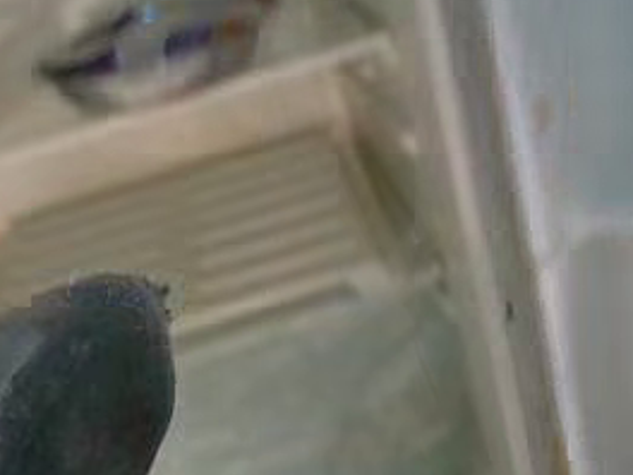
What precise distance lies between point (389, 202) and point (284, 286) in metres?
0.12

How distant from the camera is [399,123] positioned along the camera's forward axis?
2.232 ft

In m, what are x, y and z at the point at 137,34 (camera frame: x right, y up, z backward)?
(-0.109, 0.125, -0.626)

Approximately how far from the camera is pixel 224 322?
2.277 feet

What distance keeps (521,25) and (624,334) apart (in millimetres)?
177

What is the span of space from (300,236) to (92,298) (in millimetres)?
661

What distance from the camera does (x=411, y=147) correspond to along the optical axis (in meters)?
0.66

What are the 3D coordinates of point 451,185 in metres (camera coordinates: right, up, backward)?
(0.084, 0.031, -0.599)

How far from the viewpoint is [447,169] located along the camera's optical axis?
59.7 cm

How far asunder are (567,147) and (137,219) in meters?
0.49

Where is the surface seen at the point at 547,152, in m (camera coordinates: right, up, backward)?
(0.101, 0.037, -0.421)

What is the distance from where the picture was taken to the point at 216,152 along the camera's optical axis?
902 millimetres

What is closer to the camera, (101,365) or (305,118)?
(101,365)

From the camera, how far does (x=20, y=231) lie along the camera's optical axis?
34.65 inches

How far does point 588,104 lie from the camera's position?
0.44m

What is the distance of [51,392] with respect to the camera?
76 mm

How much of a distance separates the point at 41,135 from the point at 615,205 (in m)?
0.35

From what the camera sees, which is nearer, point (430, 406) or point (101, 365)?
point (101, 365)

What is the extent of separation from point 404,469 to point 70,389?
0.74 metres

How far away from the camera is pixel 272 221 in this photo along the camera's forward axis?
78.1 cm
